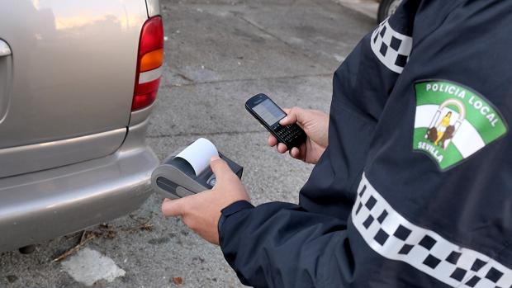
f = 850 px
Relative to the camera, the mobile phone sits at a depth of 142 cm.
Relative to the camera, the handheld printer sits at a depth of 123 cm.
Relative to the camera, the receipt paper roll sits at a depth of 126 cm.
Relative to the camera, the point at x=82, y=56 sits at a depth of 152 cm.
Relative to the camera, the point at x=15, y=38 sits at a depth of 143 cm.
Relative to the camera, the point at x=501, y=133 sits at a depth of 87 cm.
The distance of the mobile phone at x=272, y=120 from the receipt paper roll at x=199, y=154 is about 20 cm.
